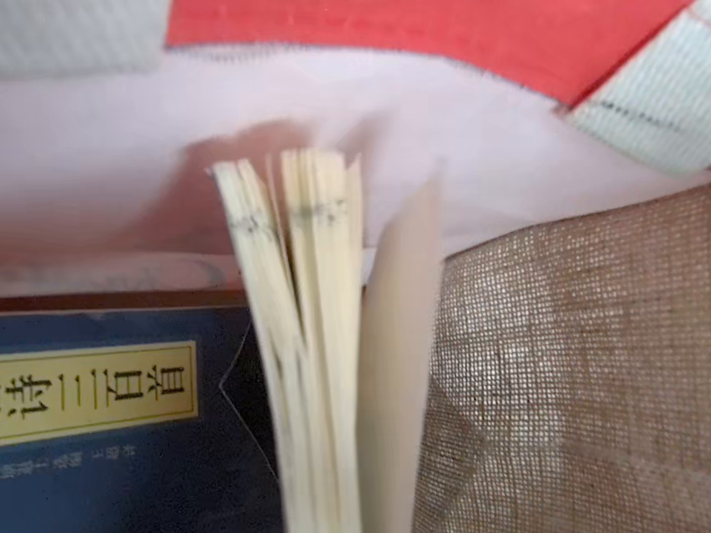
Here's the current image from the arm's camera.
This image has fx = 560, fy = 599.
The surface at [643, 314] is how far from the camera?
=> Approx. 183 millimeters
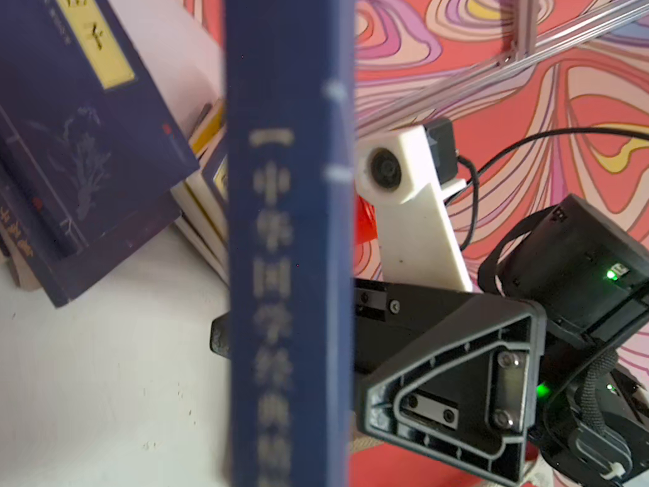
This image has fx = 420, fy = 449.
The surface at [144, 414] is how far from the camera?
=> Approx. 304 millimeters
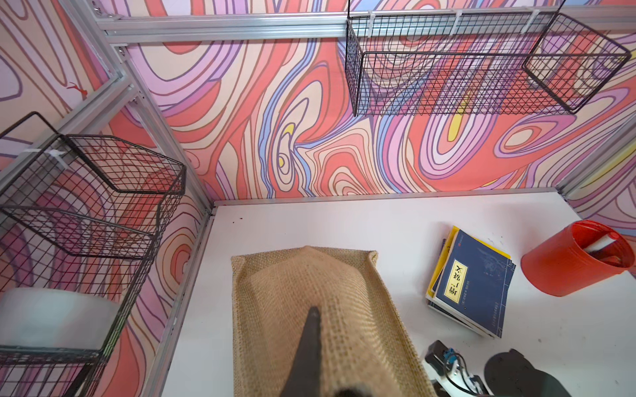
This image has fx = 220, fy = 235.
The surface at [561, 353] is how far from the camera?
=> Approx. 464 millimeters
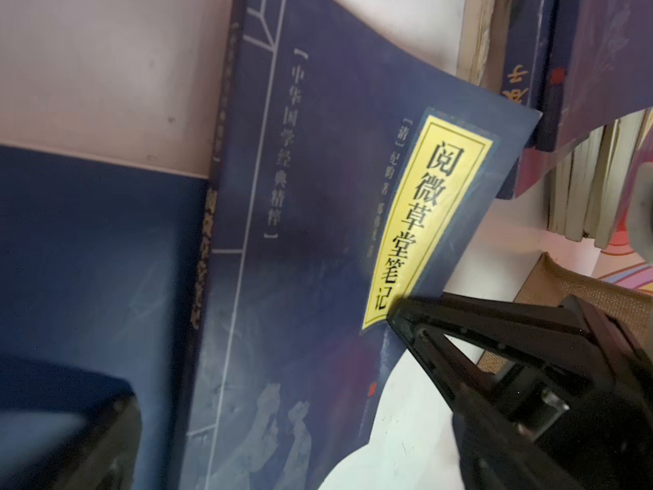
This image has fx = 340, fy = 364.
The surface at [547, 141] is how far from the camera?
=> Approx. 176 millimeters
